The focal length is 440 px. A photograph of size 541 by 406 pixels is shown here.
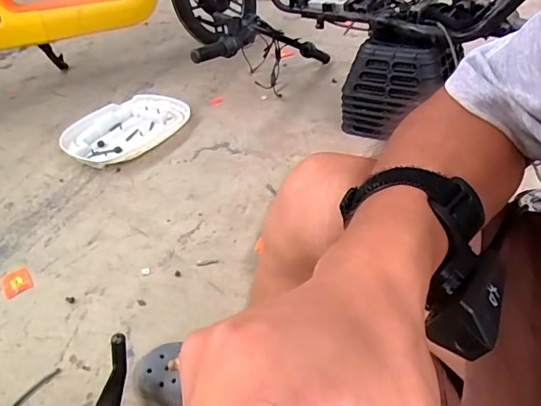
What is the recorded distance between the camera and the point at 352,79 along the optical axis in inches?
43.07

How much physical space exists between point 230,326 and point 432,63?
1020 mm

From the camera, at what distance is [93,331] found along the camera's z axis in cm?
76.3

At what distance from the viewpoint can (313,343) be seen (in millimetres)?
128

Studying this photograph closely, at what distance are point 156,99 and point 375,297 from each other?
1.29 m

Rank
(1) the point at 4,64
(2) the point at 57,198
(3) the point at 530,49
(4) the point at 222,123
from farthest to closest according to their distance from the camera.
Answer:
1. (1) the point at 4,64
2. (4) the point at 222,123
3. (2) the point at 57,198
4. (3) the point at 530,49

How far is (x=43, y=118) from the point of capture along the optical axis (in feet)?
4.43

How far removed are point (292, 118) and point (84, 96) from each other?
69.9cm

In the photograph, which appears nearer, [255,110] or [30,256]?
[30,256]

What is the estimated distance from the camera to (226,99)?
135.4 cm

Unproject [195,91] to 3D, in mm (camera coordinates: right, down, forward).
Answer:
(-239, -353, 1381)

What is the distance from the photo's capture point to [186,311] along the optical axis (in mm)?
777

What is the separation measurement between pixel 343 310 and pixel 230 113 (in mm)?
1193

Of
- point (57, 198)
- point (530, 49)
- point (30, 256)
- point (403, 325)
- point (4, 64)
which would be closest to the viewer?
point (403, 325)

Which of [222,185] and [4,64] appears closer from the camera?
[222,185]

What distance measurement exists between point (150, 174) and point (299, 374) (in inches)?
41.28

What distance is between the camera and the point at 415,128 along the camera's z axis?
0.896 ft

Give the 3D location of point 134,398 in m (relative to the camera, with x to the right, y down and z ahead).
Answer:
(-0.208, 0.300, 0.667)

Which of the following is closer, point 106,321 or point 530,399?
point 530,399

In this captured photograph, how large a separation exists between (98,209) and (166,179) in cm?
17.5

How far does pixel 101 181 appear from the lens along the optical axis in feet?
3.57

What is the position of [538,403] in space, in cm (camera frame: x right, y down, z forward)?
(17.1, 12.8, 27.7)

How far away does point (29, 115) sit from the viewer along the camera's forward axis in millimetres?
1364
